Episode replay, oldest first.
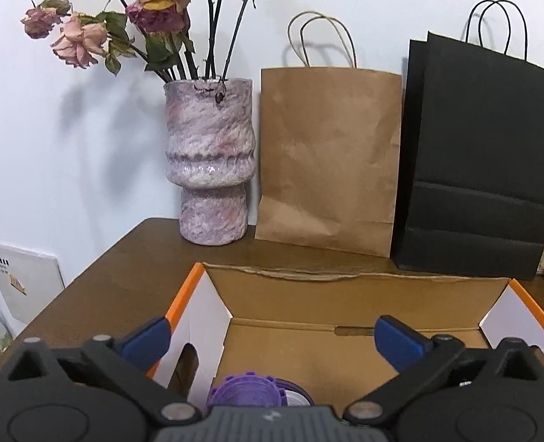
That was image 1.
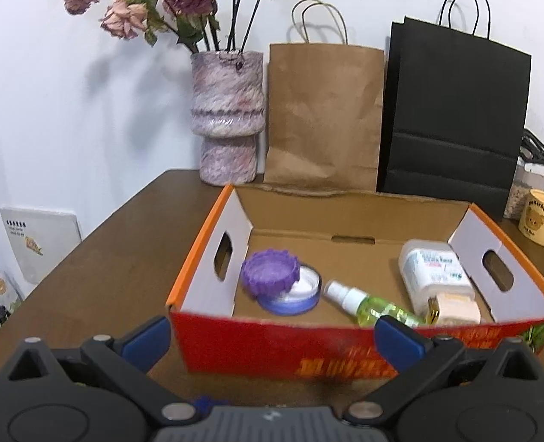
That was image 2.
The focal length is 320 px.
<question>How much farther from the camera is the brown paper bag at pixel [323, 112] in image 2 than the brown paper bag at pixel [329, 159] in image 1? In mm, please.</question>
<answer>94 millimetres</answer>
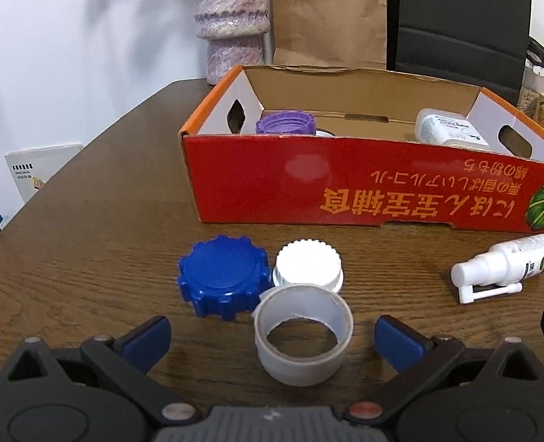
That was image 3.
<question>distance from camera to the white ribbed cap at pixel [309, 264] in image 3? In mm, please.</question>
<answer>180 millimetres</answer>
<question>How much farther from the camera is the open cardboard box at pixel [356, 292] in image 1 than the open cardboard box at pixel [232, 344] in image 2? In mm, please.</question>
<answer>91 millimetres</answer>
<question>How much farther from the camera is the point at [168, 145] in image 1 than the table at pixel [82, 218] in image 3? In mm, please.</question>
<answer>181 millimetres</answer>
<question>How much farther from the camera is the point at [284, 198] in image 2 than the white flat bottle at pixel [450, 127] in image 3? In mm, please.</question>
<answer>130 millimetres</answer>
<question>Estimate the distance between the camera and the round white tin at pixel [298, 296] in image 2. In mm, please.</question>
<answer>297 millimetres</answer>
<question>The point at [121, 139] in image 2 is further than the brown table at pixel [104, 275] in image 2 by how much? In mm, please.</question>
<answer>362 millimetres</answer>
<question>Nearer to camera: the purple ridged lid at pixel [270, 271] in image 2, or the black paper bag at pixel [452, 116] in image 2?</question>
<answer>the purple ridged lid</answer>
